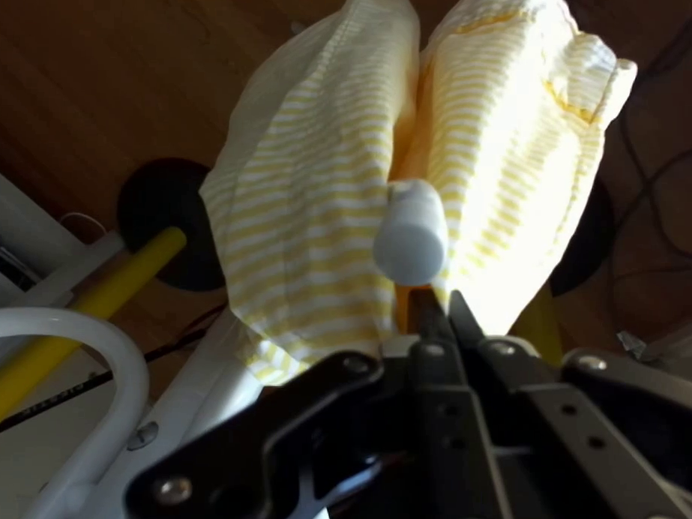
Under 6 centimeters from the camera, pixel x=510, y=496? No
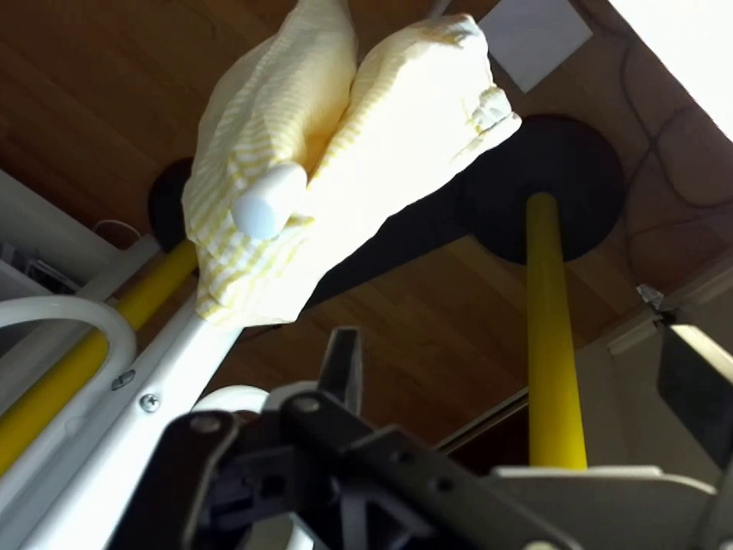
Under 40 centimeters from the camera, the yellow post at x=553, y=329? No
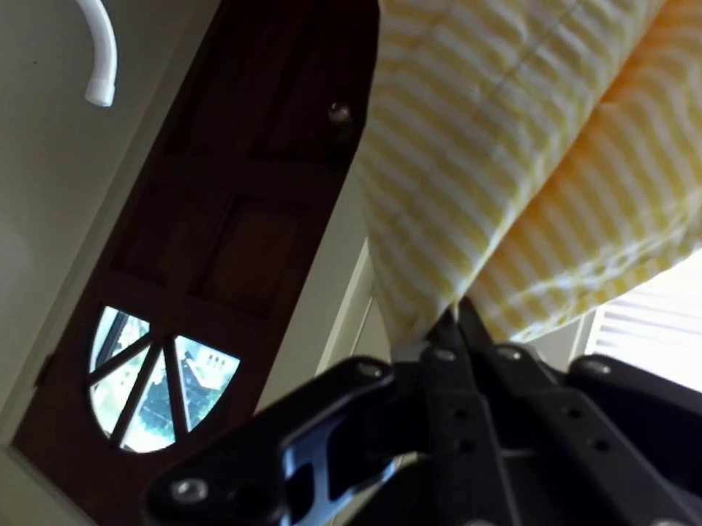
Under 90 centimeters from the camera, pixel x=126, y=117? No
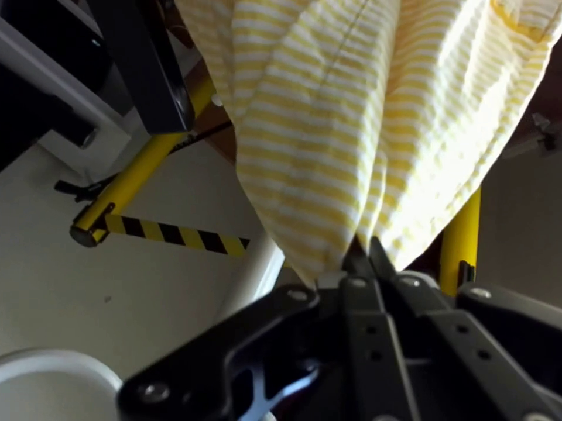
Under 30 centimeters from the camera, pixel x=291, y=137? Yes
